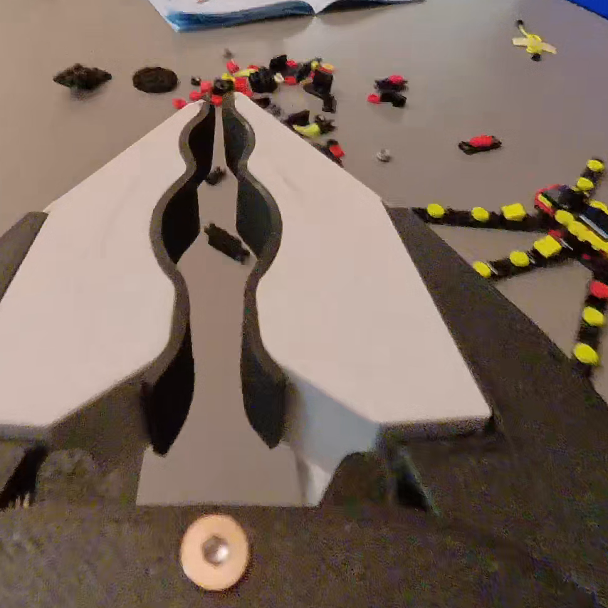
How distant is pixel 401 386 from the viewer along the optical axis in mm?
75

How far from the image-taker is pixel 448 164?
0.36m

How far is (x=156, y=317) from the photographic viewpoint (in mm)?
78

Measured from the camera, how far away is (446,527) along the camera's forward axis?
61 mm

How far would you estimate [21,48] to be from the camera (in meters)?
0.37

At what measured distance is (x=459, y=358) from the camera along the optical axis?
0.08 meters
